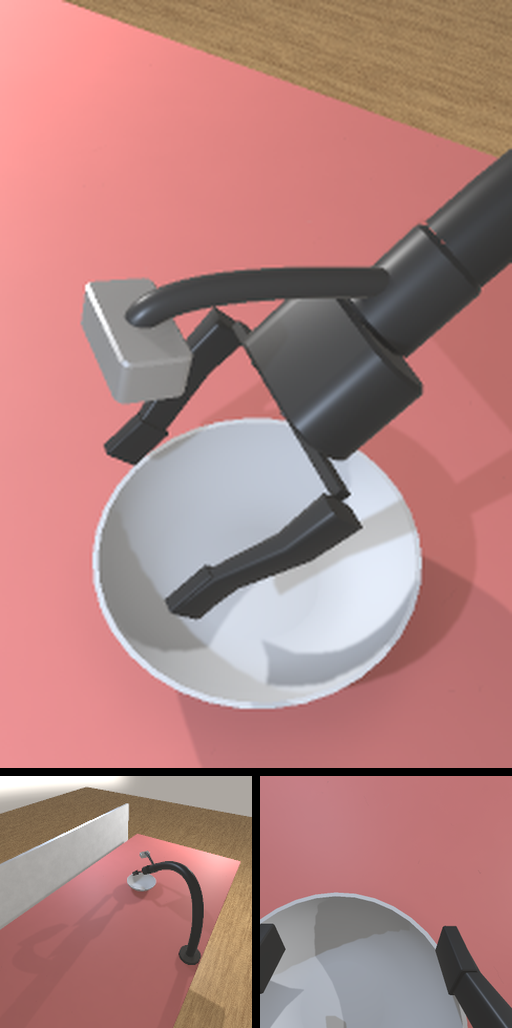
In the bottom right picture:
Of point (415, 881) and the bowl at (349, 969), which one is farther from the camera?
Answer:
Point (415, 881).
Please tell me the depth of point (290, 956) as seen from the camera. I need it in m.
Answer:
0.153 m.
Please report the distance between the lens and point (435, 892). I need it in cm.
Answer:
18.1 cm.
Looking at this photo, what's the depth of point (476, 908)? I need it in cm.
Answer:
17.8 cm.
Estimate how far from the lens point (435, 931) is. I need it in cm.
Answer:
17.2 cm.
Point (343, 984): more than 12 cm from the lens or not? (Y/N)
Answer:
Y.
